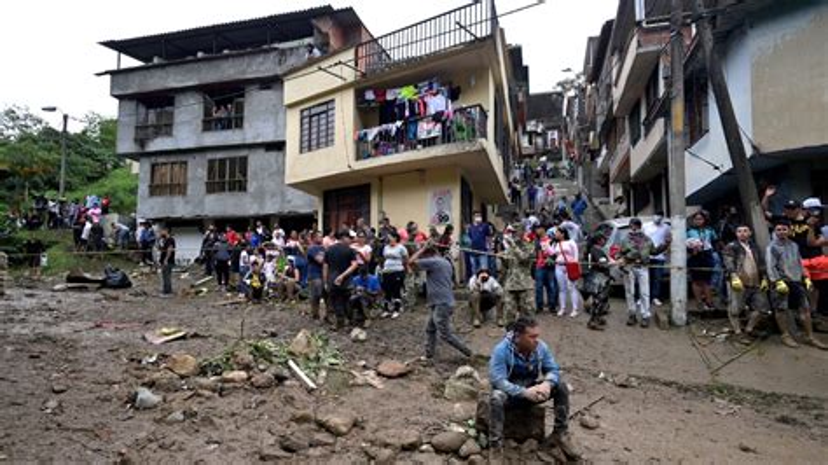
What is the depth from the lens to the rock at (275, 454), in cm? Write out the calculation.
Edges: (258, 457), (292, 455)
Real size across the line of sight: about 32.4 cm
Size in pixels = sqrt((292 - 258)^2 + (457 - 455)^2) = 34 px
Focal length: about 550 px
Distance = focal length * real size / size in pixels = 550 * 32.4 / 34 = 524.1 cm
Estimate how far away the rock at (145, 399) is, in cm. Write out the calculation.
Edges: (132, 398), (162, 398)
Real size across the line of sight: about 35.0 cm
Size in pixels = 162 - 132 = 30 px
Distance = focal length * real size / size in pixels = 550 * 35.0 / 30 = 641.7 cm
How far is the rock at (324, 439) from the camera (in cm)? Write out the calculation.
Edges: (310, 439), (335, 439)
Real size across the line of sight: about 26.5 cm
Size in pixels = 335 - 310 = 25 px
Distance = focal length * real size / size in pixels = 550 * 26.5 / 25 = 583.0 cm
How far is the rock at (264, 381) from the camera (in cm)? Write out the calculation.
Edges: (250, 383), (276, 380)
Real size across the line of sight: about 34.0 cm
Size in pixels = sqrt((276 - 250)^2 + (383 - 380)^2) = 26 px
Distance = focal length * real size / size in pixels = 550 * 34.0 / 26 = 719.2 cm
